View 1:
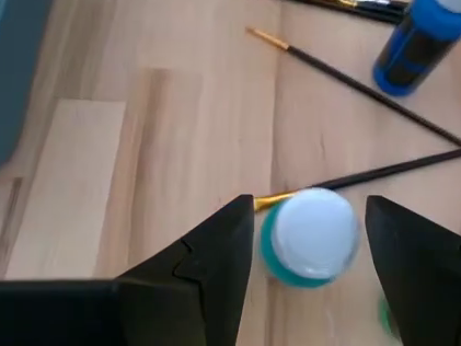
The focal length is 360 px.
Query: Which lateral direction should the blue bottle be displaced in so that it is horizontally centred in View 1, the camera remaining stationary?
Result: Left.
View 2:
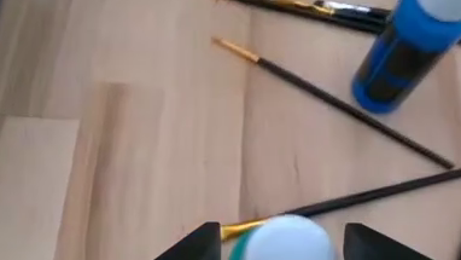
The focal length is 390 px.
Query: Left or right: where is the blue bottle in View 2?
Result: Right.
